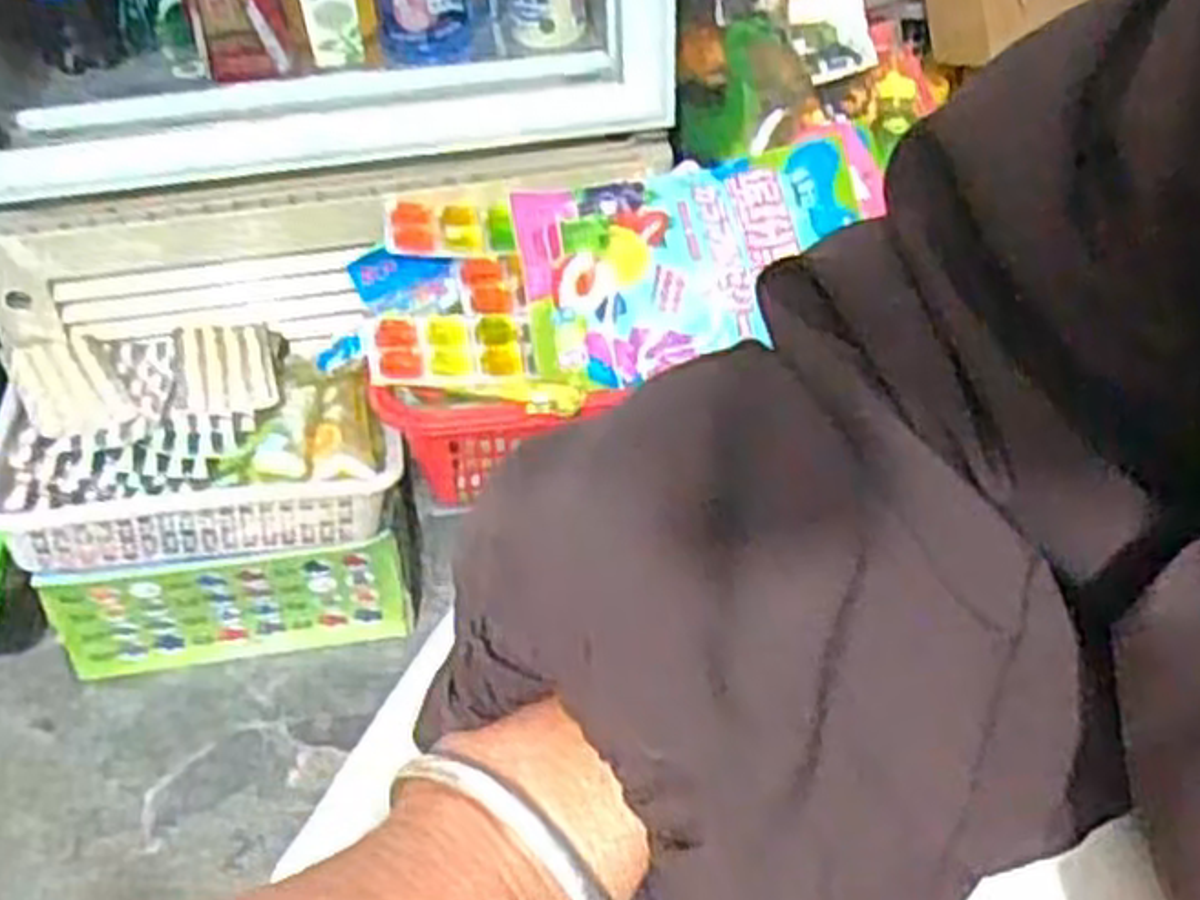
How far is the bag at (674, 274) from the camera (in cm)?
92.7
